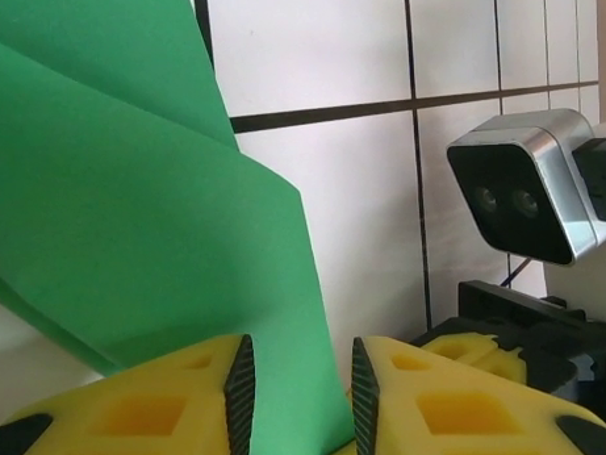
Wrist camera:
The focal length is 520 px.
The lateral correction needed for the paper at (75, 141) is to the left.
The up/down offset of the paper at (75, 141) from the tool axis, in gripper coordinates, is 0.039 m up.
